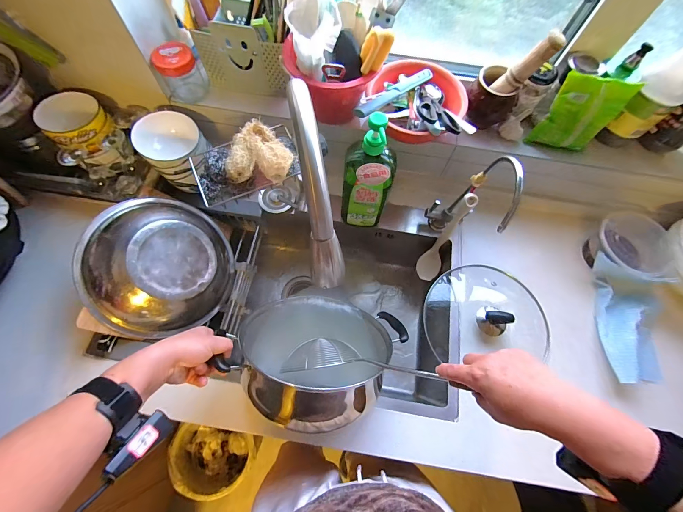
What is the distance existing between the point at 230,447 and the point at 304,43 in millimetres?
1165

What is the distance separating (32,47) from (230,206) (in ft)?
1.393

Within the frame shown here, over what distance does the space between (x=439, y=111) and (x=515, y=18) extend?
0.253m

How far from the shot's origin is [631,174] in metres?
0.669

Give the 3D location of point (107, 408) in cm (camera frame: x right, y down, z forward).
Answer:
(-24.1, 15.7, 31.0)

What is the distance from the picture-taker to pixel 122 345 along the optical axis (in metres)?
0.594

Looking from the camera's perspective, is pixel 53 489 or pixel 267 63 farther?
pixel 267 63

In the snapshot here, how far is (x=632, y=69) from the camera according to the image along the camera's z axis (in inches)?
20.81

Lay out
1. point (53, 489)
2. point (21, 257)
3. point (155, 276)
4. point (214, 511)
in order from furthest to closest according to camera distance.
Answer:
point (214, 511)
point (21, 257)
point (155, 276)
point (53, 489)

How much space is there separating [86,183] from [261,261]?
425mm

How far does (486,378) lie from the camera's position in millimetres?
336

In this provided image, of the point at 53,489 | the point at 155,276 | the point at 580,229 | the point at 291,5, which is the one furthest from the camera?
the point at 580,229

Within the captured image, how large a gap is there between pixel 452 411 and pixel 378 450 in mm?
155

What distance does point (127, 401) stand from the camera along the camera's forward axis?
0.326 metres

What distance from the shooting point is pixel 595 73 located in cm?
53.1

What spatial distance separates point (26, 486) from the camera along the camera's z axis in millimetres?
232

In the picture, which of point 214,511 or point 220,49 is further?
point 214,511

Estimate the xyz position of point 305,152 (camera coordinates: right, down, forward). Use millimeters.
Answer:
(-39, -111, 321)

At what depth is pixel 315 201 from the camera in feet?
1.113

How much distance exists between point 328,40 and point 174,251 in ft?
1.503

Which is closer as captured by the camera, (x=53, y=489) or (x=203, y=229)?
(x=53, y=489)

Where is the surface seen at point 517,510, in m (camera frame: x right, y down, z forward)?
(0.656, 0.949, 1.125)

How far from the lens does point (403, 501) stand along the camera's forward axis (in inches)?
12.35
